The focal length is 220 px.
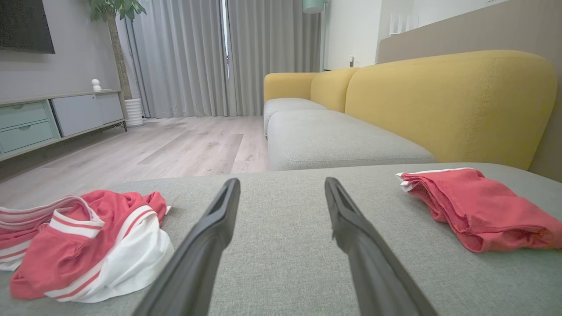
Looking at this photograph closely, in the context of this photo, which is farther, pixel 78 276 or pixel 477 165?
pixel 477 165

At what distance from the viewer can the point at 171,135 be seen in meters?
2.37

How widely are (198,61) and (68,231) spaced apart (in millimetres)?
3677

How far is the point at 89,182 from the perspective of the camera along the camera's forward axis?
1.30m

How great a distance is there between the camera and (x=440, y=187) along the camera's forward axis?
0.28 metres

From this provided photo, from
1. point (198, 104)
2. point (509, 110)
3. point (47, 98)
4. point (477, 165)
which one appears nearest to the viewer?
point (477, 165)

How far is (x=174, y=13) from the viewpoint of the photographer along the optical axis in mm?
3042

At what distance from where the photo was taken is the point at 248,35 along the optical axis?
10.597ft

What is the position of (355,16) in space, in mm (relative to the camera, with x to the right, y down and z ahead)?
(731, -1491, 2063)

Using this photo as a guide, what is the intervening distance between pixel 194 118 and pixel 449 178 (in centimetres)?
359.2

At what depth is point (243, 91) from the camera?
350.6cm

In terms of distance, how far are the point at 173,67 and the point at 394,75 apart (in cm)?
334.6

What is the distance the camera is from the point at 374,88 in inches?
48.70

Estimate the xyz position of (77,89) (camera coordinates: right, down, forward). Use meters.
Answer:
(-2.198, -0.849, 2.216)

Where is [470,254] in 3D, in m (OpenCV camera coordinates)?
(0.224, 0.103, 0.246)

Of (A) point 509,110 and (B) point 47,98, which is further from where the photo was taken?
(B) point 47,98

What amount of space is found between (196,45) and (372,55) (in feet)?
8.71

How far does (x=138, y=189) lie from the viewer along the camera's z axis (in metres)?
0.42

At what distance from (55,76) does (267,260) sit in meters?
2.95

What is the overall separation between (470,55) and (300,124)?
2.197ft

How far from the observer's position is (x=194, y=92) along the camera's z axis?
135.40 inches

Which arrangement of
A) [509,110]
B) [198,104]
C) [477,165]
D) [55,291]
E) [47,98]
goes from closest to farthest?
[55,291] → [477,165] → [509,110] → [47,98] → [198,104]

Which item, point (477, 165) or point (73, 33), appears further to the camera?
point (73, 33)
